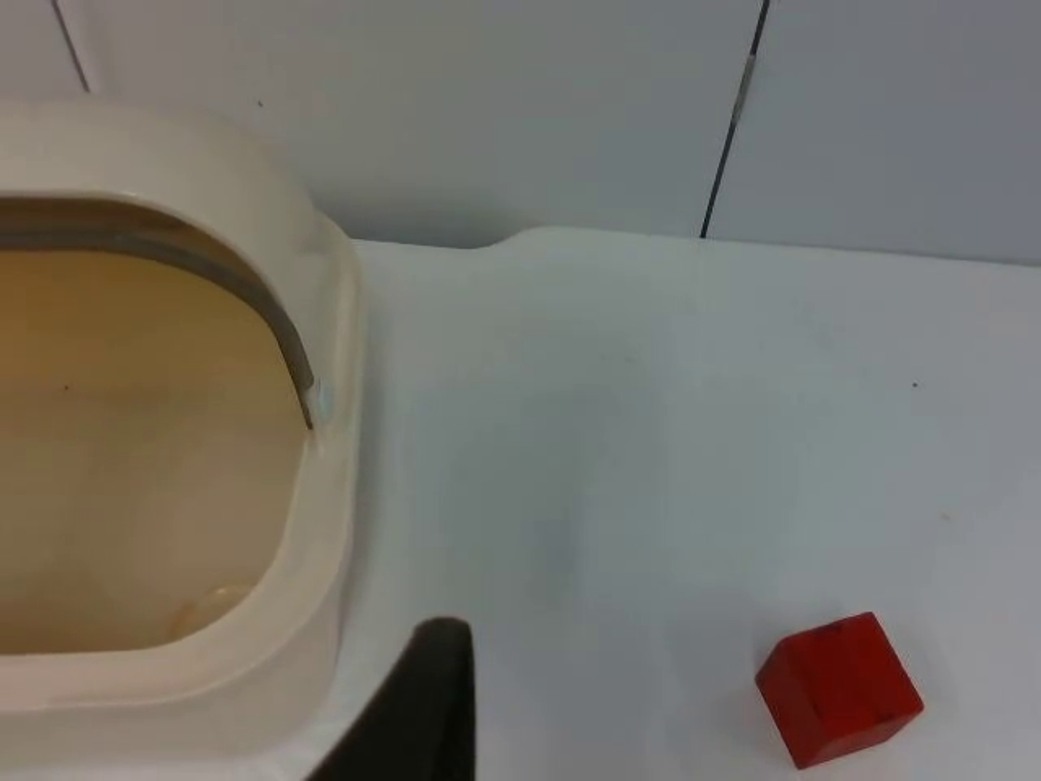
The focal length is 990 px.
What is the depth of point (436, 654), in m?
0.103
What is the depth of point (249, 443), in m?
0.575
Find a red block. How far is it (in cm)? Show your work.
Position in the image: (838, 685)
Edges: (772, 719), (898, 658)
Size in the image = √((898 - 772)² + (719 - 658)²) = 140 px
Actual size ≈ 6.9 cm
Depth = focal length · actual size / size in the image = 990 · 6.9 / 140 = 48.8 cm
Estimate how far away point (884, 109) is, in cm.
59.2
